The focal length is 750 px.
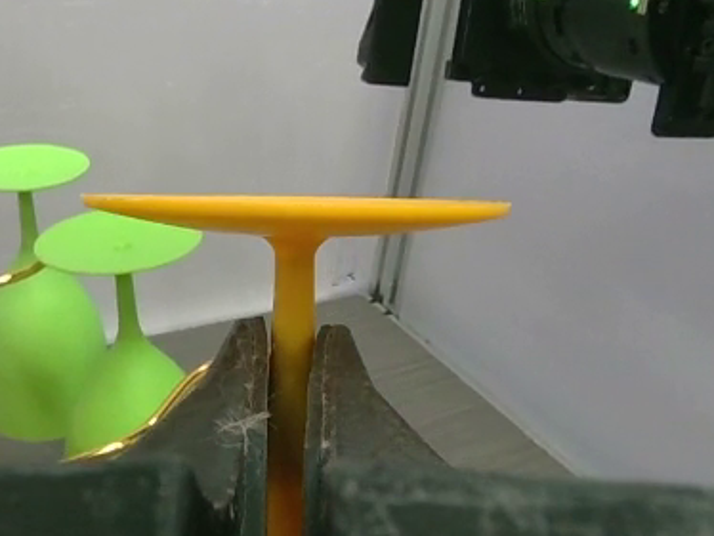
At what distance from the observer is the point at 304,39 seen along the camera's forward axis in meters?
0.733

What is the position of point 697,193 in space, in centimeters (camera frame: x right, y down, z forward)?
(26.7, -5.9, 60.9)

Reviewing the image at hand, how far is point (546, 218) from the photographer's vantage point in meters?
0.736

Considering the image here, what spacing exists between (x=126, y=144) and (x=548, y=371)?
46.4 cm

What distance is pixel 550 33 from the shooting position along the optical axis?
296 millimetres

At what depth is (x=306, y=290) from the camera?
0.403 feet

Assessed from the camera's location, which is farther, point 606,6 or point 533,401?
point 533,401

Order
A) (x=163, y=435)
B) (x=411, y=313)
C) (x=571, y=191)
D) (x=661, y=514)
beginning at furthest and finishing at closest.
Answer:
1. (x=411, y=313)
2. (x=571, y=191)
3. (x=163, y=435)
4. (x=661, y=514)

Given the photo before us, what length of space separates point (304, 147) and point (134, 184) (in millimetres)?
188

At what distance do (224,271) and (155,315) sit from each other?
0.285ft

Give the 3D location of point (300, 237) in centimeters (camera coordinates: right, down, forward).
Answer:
(-0.9, -0.5, 11.6)

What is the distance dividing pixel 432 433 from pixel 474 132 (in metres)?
0.318

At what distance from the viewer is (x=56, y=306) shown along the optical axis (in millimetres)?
441

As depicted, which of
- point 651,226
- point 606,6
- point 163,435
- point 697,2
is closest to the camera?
point 163,435

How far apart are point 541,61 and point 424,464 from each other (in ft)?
0.983

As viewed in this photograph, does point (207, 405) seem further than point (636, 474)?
No

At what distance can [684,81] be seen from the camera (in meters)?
0.245

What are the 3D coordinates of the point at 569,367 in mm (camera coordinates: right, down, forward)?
(203, 95, 736)

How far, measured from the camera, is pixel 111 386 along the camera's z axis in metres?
0.360

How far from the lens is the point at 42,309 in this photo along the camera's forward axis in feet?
1.431

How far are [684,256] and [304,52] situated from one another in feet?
1.294

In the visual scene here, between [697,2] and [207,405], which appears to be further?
[697,2]

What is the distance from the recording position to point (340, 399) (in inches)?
4.08
